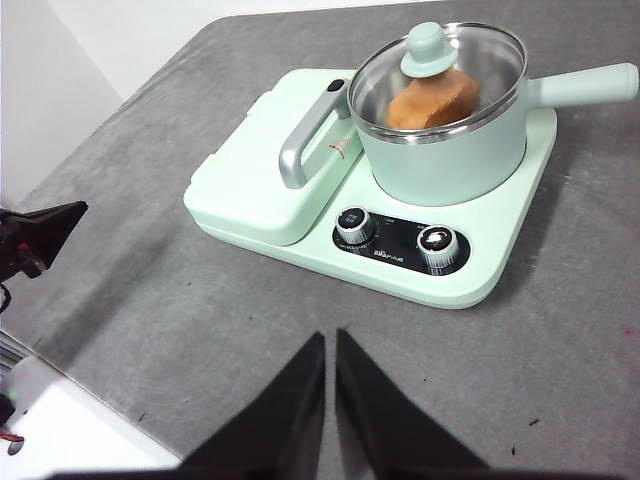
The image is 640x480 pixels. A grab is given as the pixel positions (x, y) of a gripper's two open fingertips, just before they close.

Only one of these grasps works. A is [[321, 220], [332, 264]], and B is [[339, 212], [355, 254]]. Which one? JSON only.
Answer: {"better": "B", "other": "misses"}

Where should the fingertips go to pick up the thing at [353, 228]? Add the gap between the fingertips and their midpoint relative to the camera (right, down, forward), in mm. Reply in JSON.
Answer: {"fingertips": [[333, 222], [379, 236]], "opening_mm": 55, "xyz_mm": [27, -9, 434]}

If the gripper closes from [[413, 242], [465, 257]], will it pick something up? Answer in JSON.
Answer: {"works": true}

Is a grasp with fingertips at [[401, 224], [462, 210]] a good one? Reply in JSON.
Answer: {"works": false, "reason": "misses"}

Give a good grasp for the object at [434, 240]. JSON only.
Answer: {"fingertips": [[407, 256], [471, 242]]}

